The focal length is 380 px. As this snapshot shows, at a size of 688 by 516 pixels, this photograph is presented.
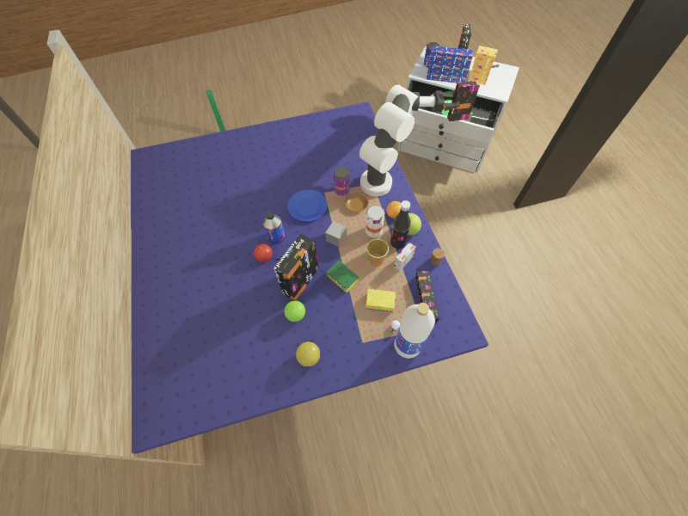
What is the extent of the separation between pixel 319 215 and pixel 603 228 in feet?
5.874

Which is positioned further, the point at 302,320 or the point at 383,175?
the point at 383,175

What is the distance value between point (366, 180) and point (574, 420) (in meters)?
1.427

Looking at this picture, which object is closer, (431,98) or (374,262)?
(374,262)

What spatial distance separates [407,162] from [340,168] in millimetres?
1156

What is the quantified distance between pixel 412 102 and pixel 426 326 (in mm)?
1050

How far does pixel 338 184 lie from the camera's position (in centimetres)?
150.4

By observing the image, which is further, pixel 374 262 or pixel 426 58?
pixel 426 58

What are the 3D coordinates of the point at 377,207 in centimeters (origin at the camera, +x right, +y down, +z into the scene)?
(12.4, -18.4, 138.1)

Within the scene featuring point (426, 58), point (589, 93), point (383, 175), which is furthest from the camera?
point (426, 58)

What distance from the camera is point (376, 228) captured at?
4.595 feet

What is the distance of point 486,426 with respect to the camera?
1.702 m

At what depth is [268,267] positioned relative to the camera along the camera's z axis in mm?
1402

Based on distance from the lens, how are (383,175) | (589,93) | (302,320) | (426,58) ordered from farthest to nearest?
1. (426,58)
2. (589,93)
3. (383,175)
4. (302,320)

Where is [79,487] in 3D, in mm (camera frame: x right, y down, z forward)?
(-1125, 975, 1606)

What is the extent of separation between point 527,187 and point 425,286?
1.252 meters

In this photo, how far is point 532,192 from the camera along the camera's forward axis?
219.2cm

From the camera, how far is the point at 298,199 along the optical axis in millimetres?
1552

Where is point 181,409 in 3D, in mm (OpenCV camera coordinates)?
(-495, 464, 1154)

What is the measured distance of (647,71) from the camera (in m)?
1.607

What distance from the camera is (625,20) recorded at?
1384mm

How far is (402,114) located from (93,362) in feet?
4.008

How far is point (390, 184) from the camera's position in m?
1.550
